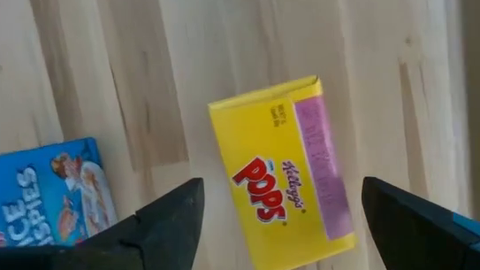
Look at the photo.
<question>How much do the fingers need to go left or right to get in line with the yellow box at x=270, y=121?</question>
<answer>0.7 centimeters left</answer>
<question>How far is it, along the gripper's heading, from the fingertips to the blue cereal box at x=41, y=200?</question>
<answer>Around 2.6 centimeters</answer>
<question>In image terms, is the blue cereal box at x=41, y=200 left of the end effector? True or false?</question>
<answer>True</answer>
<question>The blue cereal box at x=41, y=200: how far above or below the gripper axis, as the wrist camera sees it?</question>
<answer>2.2 centimeters down</answer>
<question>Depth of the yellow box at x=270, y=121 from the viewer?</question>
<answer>Around 10.2 centimeters</answer>
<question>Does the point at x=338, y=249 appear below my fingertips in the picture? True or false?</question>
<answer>True</answer>
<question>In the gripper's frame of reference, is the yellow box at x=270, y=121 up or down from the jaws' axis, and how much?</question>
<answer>2.6 centimeters up</answer>
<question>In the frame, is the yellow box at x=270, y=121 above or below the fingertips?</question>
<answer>Above</answer>
